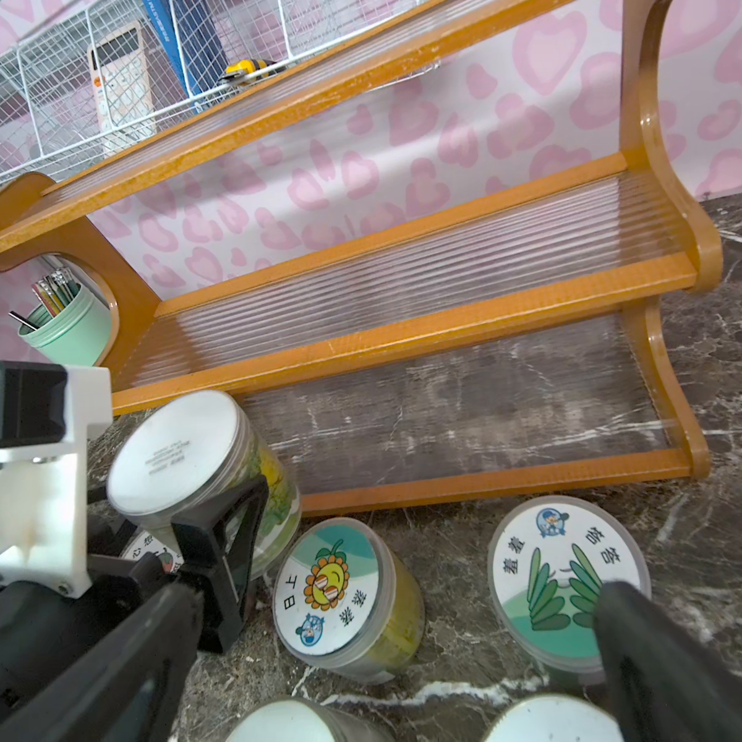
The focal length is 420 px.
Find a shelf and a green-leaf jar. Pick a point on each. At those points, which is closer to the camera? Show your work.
Shelf: pixel (411, 335), depth ~ 28.8 cm
Green-leaf jar: pixel (566, 564), depth ~ 23.5 cm
Depths: 23.5 < 28.8
Closer: green-leaf jar
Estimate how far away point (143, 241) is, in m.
0.73
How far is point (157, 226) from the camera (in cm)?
71.0
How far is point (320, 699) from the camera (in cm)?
31.8
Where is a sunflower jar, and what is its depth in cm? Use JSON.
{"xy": [328, 601], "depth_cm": 27.2}
